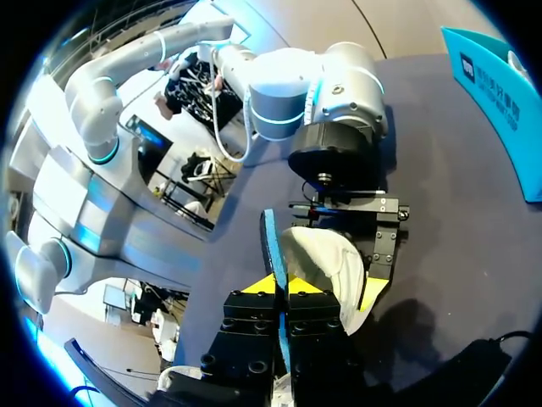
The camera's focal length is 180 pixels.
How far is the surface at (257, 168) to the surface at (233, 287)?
Approx. 297 millimeters
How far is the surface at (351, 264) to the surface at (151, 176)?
Approx. 2706 millimeters
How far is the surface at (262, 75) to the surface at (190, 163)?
Approx. 2268 millimeters
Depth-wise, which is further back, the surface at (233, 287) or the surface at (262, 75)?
The surface at (233, 287)
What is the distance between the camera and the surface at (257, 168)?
Approx. 453 millimeters
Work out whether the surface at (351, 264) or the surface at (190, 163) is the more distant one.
The surface at (190, 163)
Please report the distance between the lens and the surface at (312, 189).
Approx. 301 millimeters
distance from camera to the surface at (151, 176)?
Approx. 1982 millimeters
